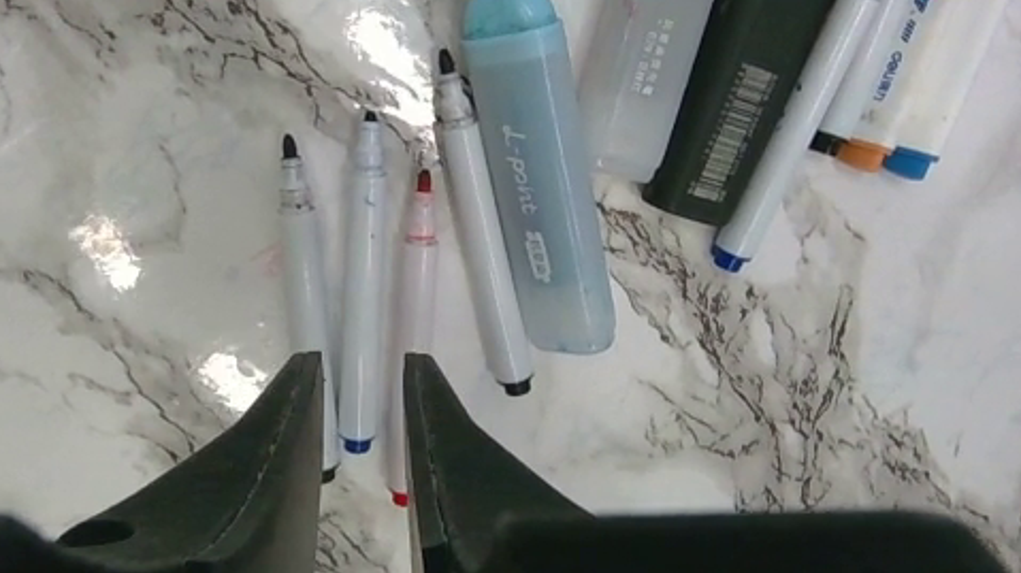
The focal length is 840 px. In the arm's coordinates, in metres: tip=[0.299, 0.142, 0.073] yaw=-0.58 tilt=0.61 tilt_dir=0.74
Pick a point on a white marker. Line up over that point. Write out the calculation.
White marker: at (365, 246)
Where the gripper would land: (331, 278)
Gap right in the image: about 0.008 m
Gap up in the image: about 0.009 m
Image right, in the arm's axes = (cos(yaw), sin(yaw)) = (cos(-0.58), sin(-0.58)) = (0.836, -0.548)
Image up, in the arm's axes = (-sin(yaw), cos(yaw)) = (0.548, 0.836)
Move = gap right * image right + gap up * image up = 0.008 * (0.836, -0.548) + 0.009 * (0.548, 0.836) = (0.012, 0.003) m
New position = tip + move = (0.299, 0.142) + (0.012, 0.003) = (0.311, 0.145) m
Distance to move = sqrt(0.012^2 + 0.003^2) = 0.012 m
Lined up before the move (within 0.02 m)? 0.012 < 0.02, so yes
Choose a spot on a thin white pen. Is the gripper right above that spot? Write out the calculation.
Thin white pen: at (303, 258)
Where the gripper would land: (331, 278)
Gap right in the image: about -0.006 m
Gap up in the image: about 0.006 m
Image right, in the arm's axes = (cos(yaw), sin(yaw)) = (cos(-0.58), sin(-0.58)) = (0.836, -0.548)
Image up, in the arm's axes = (-sin(yaw), cos(yaw)) = (0.548, 0.836)
Move = gap right * image right + gap up * image up = -0.006 * (0.836, -0.548) + 0.006 * (0.548, 0.836) = (-0.002, 0.008) m
New position = tip + move = (0.299, 0.142) + (-0.002, 0.008) = (0.297, 0.150) m
Distance to move = sqrt((-0.002)^2 + 0.008^2) = 0.008 m
Lined up (within 0.02 m)? 0.008 < 0.02, so yes
